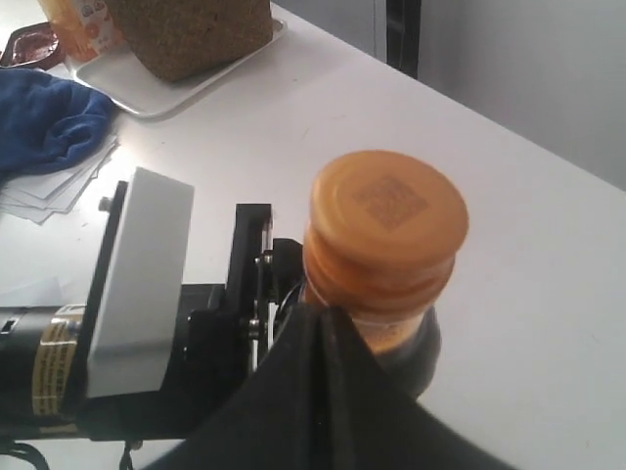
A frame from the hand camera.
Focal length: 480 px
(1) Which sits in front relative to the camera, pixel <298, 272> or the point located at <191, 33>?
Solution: pixel <298, 272>
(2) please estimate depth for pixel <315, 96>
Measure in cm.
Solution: 57
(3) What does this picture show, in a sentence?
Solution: It shows a robotic gripper next to an orange-topped object on a light table, with a blue cloth and a tray holding a brown block in the background.
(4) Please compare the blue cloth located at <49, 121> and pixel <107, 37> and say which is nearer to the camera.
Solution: blue cloth located at <49, 121>
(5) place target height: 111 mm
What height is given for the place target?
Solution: 111 mm
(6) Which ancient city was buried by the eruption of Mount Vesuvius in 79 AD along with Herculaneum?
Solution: Pompeii was buried along with Herculaneum in that eruption.
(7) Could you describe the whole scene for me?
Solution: A black and grey robotic gripper reaches across a pale tabletop beside an orange-capped object. In the upper left there is a brown block on a white tray, along with a crumpled blue cloth and some papers. A dark upright piece and a grey surface are visible along the top edge.
